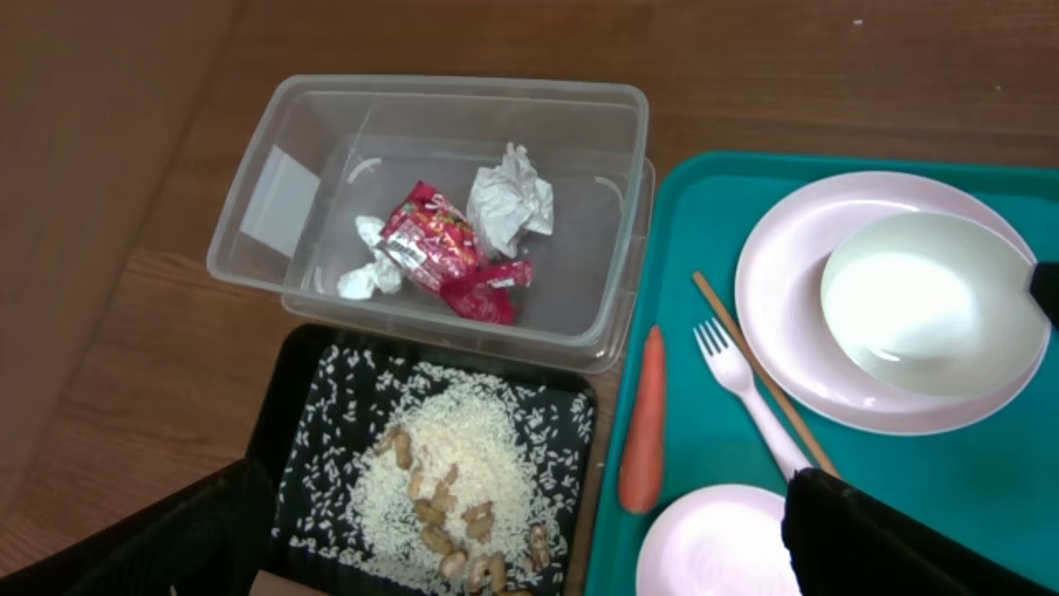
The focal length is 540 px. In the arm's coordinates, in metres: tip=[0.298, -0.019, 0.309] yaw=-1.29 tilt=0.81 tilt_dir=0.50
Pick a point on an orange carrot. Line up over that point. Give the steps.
Orange carrot: pixel (641, 472)
Where the gripper would land: (625, 487)
Error right in the picture: about 0.011 m
Error up in the picture: about 0.009 m
Picture right, in the arm's axes = (cos(yaw), sin(yaw)) = (cos(-1.29), sin(-1.29)) = (0.277, -0.961)
Picture up, in the arm's axes = (-sin(yaw), cos(yaw)) = (0.961, 0.277)
Move = error right * picture right + error up * picture up = 0.011 * (0.277, -0.961) + 0.009 * (0.961, 0.277) = (0.012, -0.008) m
New position = tip + move = (0.298, -0.019) + (0.012, -0.008) = (0.310, -0.027) m
Distance to move = sqrt(0.012^2 + (-0.008)^2) = 0.014 m
Lined up already (within 0.02 m)? 0.014 < 0.02, so yes
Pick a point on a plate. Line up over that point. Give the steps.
Plate: pixel (796, 237)
Where the gripper would land: (625, 487)
Error right in the picture: about 0.134 m
Error up in the picture: about 0.176 m
Picture right, in the arm's axes = (cos(yaw), sin(yaw)) = (cos(-1.29), sin(-1.29)) = (0.277, -0.961)
Picture up, in the arm's axes = (-sin(yaw), cos(yaw)) = (0.961, 0.277)
Move = error right * picture right + error up * picture up = 0.134 * (0.277, -0.961) + 0.176 * (0.961, 0.277) = (0.206, -0.080) m
New position = tip + move = (0.298, -0.019) + (0.206, -0.080) = (0.504, -0.099) m
Distance to move = sqrt(0.206^2 + (-0.080)^2) = 0.221 m
Lined up already (within 0.02 m)? 0.221 >= 0.02, so no
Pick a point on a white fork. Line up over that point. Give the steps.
White fork: pixel (725, 361)
Where the gripper would land: (625, 487)
Error right in the picture: about 0.075 m
Error up in the picture: about 0.086 m
Picture right, in the arm's axes = (cos(yaw), sin(yaw)) = (cos(-1.29), sin(-1.29)) = (0.277, -0.961)
Picture up, in the arm's axes = (-sin(yaw), cos(yaw)) = (0.961, 0.277)
Move = error right * picture right + error up * picture up = 0.075 * (0.277, -0.961) + 0.086 * (0.961, 0.277) = (0.103, -0.048) m
New position = tip + move = (0.298, -0.019) + (0.103, -0.048) = (0.401, -0.067) m
Distance to move = sqrt(0.103^2 + (-0.048)^2) = 0.114 m
Lined up already (within 0.02 m)? 0.114 >= 0.02, so no
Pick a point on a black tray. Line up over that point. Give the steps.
Black tray: pixel (300, 565)
Where the gripper would land: (625, 487)
Error right in the picture: about -0.259 m
Error up in the picture: about -0.063 m
Picture right, in the arm's axes = (cos(yaw), sin(yaw)) = (cos(-1.29), sin(-1.29)) = (0.277, -0.961)
Picture up, in the arm's axes = (-sin(yaw), cos(yaw)) = (0.961, 0.277)
Move = error right * picture right + error up * picture up = -0.259 * (0.277, -0.961) + (-0.063) * (0.961, 0.277) = (-0.132, 0.231) m
New position = tip + move = (0.298, -0.019) + (-0.132, 0.231) = (0.166, 0.212) m
Distance to move = sqrt((-0.132)^2 + 0.231^2) = 0.266 m
Lined up already (within 0.02 m)? 0.266 >= 0.02, so no
